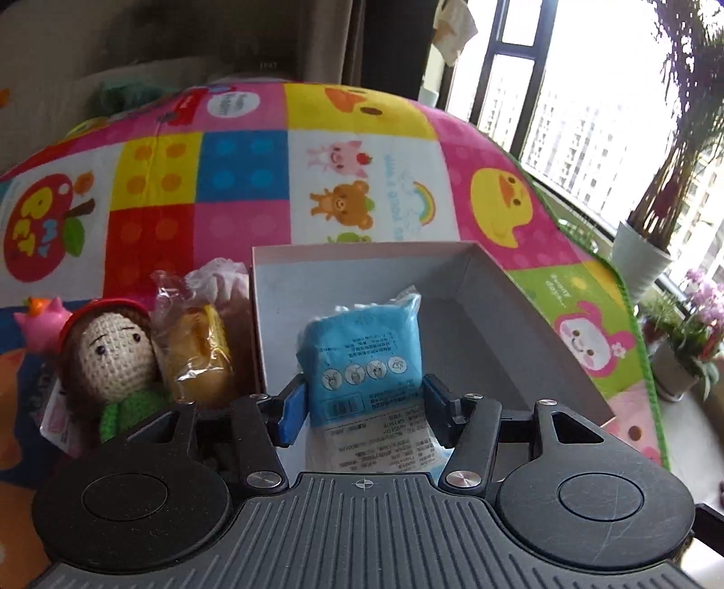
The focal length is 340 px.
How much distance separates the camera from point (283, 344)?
0.838 feet

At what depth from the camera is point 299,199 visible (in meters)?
0.342

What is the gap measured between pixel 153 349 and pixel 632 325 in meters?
0.506

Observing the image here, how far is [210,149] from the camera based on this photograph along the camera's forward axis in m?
0.324

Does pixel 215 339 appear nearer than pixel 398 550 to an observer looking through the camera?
No

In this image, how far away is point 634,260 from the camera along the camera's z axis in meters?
1.100

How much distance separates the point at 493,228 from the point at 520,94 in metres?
2.578

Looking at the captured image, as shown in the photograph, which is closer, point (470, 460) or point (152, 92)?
point (470, 460)

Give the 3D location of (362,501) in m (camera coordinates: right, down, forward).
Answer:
(0.000, 0.038, 0.056)

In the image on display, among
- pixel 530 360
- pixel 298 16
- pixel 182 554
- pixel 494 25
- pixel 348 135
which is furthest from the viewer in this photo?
pixel 494 25

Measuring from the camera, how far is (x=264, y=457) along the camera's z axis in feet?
0.222

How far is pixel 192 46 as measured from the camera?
2.484ft

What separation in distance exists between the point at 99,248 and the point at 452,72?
12.379ft

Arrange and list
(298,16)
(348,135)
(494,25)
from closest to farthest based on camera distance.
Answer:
(348,135), (298,16), (494,25)

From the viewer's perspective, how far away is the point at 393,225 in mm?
372

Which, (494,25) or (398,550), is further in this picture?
(494,25)

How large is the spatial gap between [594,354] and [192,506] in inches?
15.29

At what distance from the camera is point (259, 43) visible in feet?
2.900

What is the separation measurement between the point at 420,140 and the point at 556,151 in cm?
230.4

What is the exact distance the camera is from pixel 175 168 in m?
0.306

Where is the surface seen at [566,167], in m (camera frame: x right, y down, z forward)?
(1.480, -0.960, 2.002)

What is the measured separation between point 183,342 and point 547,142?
2.732 metres

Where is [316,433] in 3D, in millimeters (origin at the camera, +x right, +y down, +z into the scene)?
(-18, 51, 121)
